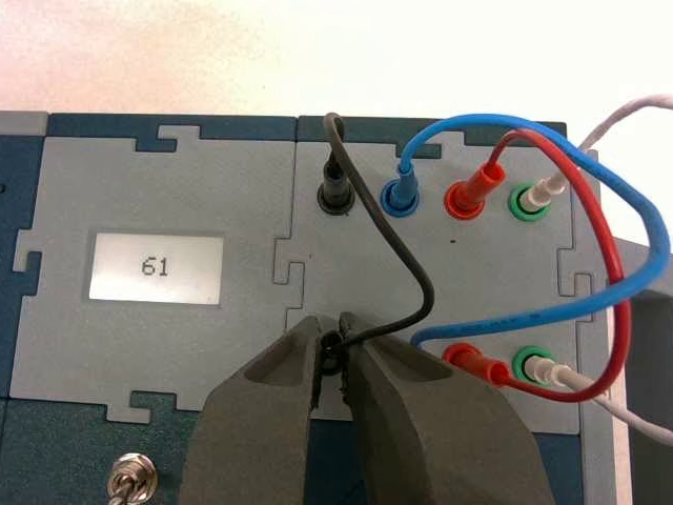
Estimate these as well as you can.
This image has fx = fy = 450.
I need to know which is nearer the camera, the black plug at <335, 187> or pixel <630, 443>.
black plug at <335, 187>
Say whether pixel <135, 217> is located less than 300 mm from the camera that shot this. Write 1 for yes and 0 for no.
1
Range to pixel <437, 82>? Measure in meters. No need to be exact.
0.27
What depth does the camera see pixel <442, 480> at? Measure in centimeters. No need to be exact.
7
